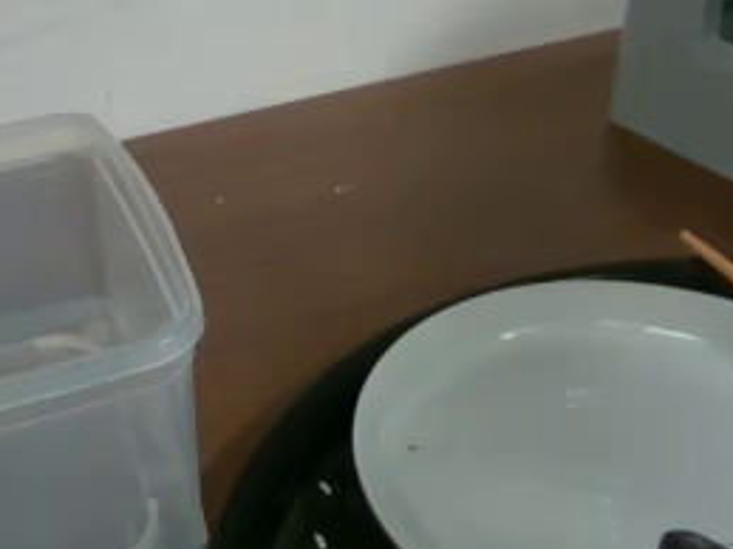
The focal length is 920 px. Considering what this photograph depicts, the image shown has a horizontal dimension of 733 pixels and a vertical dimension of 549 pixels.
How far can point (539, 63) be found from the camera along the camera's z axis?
0.710 m

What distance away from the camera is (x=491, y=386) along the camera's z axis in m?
0.379

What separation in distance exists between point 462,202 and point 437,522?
0.247 m

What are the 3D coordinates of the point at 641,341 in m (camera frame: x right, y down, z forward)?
(0.108, 0.027, 0.395)

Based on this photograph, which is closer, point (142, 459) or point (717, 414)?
point (142, 459)

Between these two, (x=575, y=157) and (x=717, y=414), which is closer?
(x=717, y=414)

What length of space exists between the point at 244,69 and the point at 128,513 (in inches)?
16.97

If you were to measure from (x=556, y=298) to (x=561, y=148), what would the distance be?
0.686ft

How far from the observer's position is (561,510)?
330 mm

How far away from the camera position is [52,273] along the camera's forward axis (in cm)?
40.7

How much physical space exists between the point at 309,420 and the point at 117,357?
4.64 inches

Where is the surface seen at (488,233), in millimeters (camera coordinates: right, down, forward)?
(61, -22, 501)

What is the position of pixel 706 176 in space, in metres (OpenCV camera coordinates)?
(0.185, -0.055, 0.550)

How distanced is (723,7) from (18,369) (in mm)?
417

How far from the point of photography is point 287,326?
1.421ft

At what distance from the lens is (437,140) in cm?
60.5

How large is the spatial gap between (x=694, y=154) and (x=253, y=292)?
27.5 centimetres

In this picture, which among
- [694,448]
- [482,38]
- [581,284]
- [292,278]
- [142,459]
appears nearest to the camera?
[142,459]

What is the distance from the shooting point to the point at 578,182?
1.800 ft

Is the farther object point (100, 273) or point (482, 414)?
point (100, 273)

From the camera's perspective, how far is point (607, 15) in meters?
0.766

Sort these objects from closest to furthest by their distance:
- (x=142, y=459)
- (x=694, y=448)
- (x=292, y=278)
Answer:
(x=142, y=459), (x=694, y=448), (x=292, y=278)

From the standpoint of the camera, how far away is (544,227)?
50.6cm
